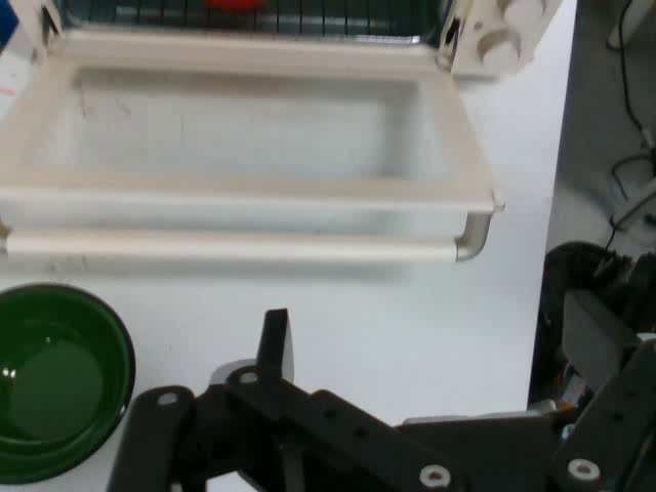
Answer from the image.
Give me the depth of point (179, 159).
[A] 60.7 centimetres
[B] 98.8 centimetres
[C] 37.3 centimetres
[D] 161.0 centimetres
A
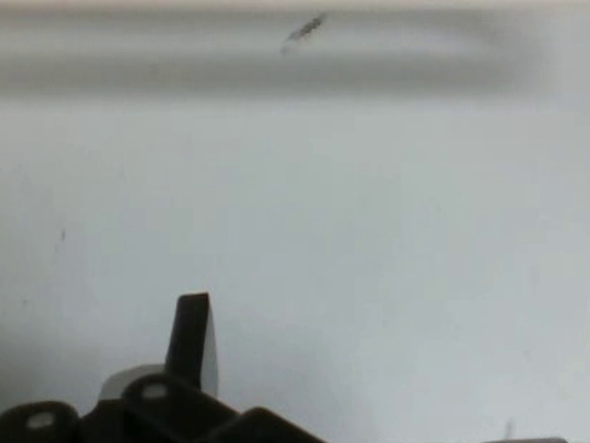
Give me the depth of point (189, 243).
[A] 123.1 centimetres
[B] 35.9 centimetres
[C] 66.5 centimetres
B
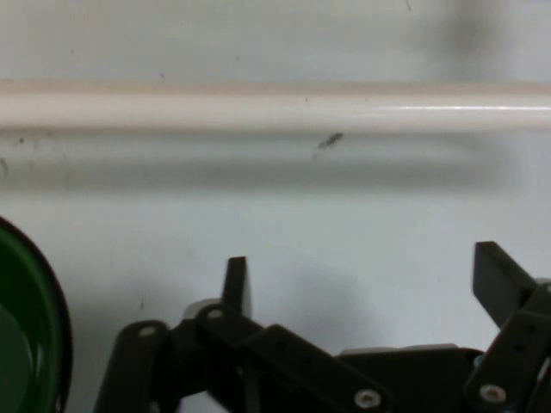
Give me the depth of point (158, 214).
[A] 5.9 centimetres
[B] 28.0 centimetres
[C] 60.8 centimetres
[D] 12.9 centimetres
B
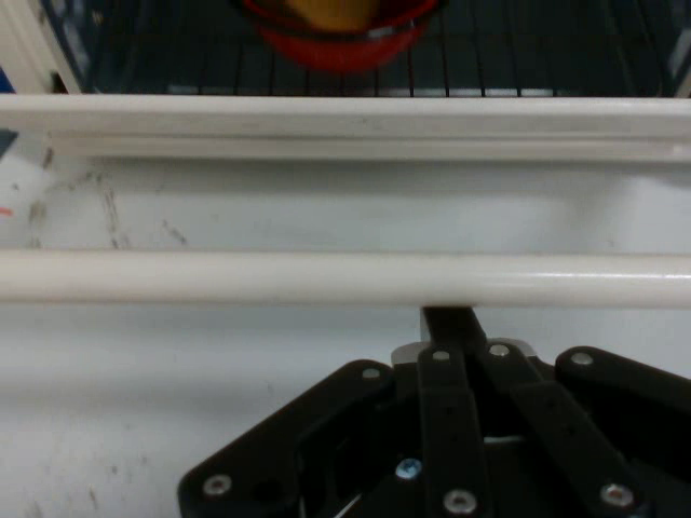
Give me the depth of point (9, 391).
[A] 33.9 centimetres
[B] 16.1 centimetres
A
